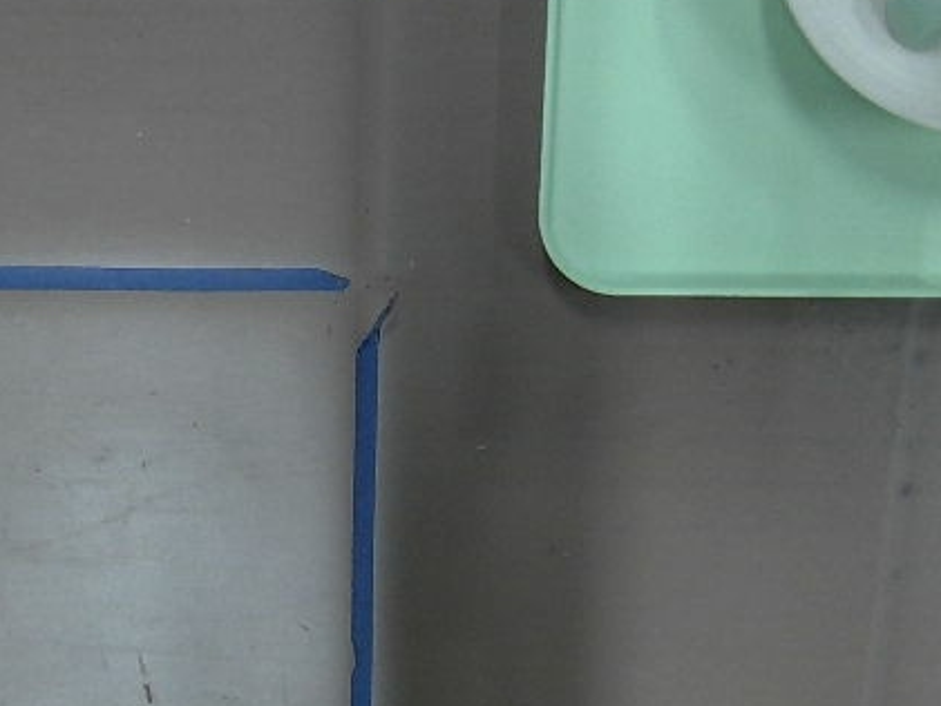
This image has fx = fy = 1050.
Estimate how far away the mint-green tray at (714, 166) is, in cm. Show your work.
True size: about 17.0 cm
Opposite edges: (546, 129), (940, 132)
Apparent size = sqrt((940 - 546)^2 + (132 - 129)^2) = 394 px
Distance from the camera = focal length * true size / apparent size = 1050 * 17.0 / 394 = 45.3 cm
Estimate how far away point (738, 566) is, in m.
0.489
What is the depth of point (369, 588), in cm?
49.3
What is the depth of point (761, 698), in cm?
50.1
